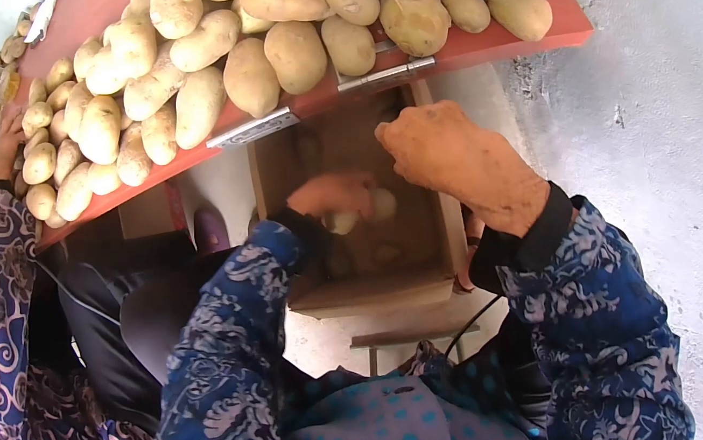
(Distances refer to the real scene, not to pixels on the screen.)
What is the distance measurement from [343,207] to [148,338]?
0.279 meters

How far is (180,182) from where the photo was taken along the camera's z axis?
76.7 cm

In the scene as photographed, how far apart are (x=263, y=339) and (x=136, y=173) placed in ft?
0.780

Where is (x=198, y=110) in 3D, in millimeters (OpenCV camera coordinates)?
(-156, -111, 299)

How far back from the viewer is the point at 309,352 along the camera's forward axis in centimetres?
74.2

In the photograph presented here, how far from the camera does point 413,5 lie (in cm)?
25.0

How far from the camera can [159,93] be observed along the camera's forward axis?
0.285m

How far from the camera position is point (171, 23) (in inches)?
8.91

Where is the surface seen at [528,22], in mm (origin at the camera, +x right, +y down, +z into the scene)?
(166, -185, 238)

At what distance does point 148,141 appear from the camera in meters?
0.310

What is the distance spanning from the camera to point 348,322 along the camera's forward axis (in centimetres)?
73.4

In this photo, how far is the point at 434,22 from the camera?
0.256 metres

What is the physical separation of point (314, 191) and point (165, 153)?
0.177 m

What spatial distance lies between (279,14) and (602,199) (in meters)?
0.506

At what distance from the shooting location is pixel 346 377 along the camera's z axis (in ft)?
1.301

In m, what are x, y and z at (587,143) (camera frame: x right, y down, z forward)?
(0.359, -0.115, 0.401)

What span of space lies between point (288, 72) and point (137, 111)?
0.169 m

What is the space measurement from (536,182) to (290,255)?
0.790ft
